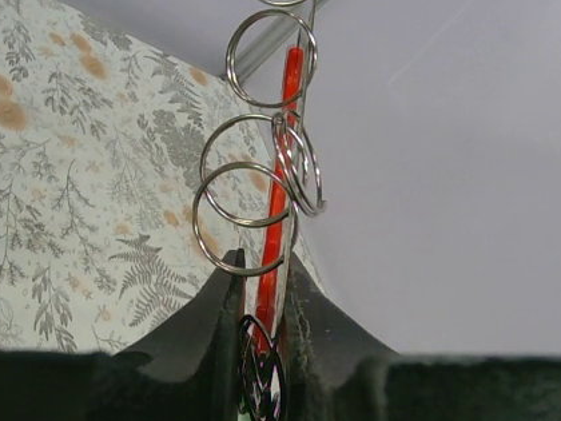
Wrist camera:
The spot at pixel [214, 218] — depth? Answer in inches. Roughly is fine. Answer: Estimated at 27 in.
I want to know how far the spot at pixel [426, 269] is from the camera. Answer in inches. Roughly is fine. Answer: 29 in, roughly.
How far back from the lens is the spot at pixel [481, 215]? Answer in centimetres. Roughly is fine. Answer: I'd say 70 cm.
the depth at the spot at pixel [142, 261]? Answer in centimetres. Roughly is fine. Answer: 55 cm, roughly.
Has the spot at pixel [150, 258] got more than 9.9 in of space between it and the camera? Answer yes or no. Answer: Yes
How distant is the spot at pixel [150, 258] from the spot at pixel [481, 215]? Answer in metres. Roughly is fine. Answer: Estimated: 0.43 m.
